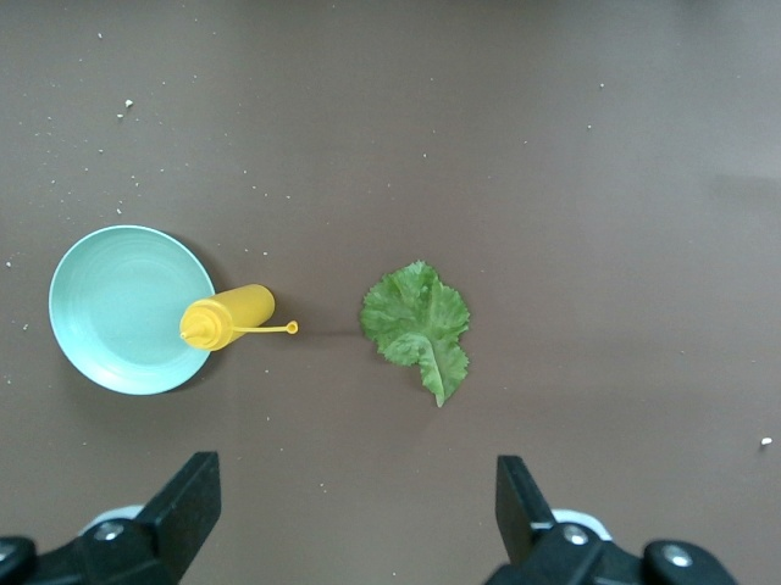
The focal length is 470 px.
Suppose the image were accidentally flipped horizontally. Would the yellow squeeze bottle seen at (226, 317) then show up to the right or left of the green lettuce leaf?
right

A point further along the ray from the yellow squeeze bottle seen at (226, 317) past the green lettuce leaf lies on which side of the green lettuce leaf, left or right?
right

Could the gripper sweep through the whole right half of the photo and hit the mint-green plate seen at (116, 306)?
no

